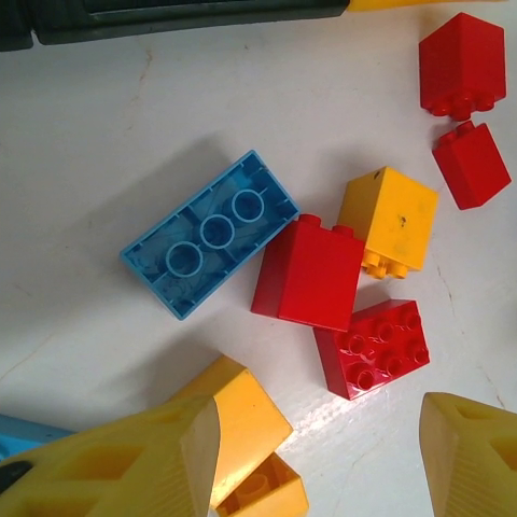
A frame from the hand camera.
Operator: After swapping the upturned blue brick at (x=209, y=232) with the plain red brick at (x=306, y=275), is the upturned blue brick at (x=209, y=232) on the left or right side of the plain red brick at (x=306, y=275), as seen by the camera?
Robot: right
Operator: If the image is rotated 180 degrees, which side of the studded red brick at (x=374, y=347) does the upturned blue brick at (x=209, y=232) end up on: right or left?
Robot: right
Operator: If the studded red brick at (x=374, y=347) shifted slightly right in the frame, would the horizontal distance between the studded red brick at (x=374, y=347) and the yellow brick at (x=241, y=415) shrink?
Robot: no
